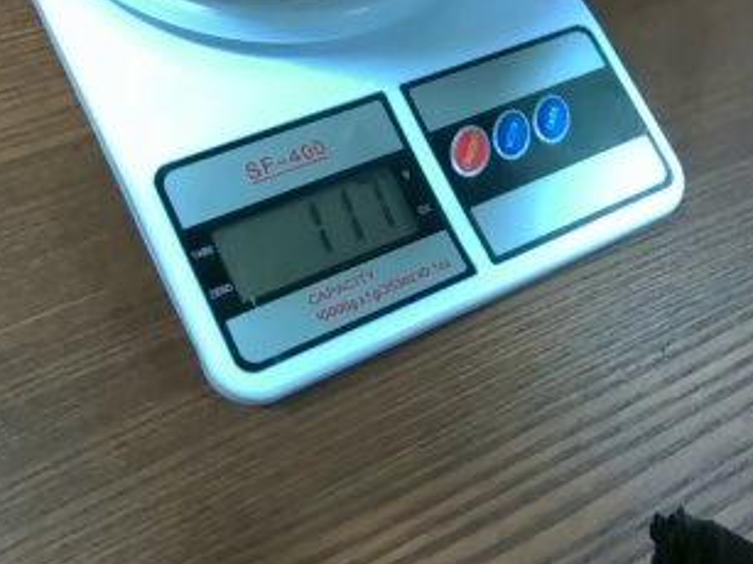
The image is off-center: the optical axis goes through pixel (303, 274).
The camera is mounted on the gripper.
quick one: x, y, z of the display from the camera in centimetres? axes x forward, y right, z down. (20.5, 1.1, -1.4)
